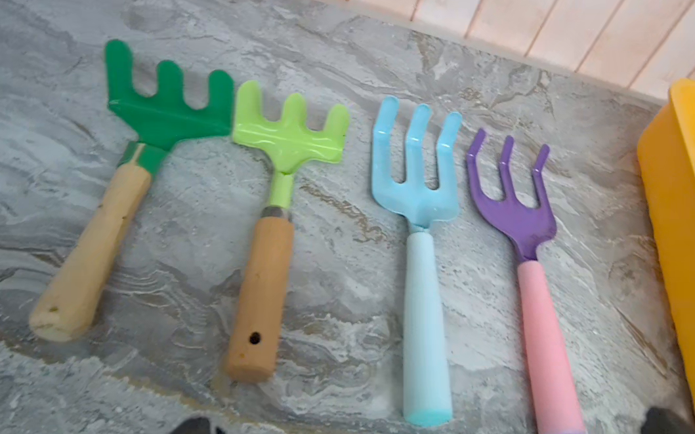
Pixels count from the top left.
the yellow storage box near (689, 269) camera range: 27.6 centimeters
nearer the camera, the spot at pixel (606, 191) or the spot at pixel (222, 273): the spot at pixel (222, 273)
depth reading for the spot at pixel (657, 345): 28.7 centimeters
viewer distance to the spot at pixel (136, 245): 26.3 centimeters
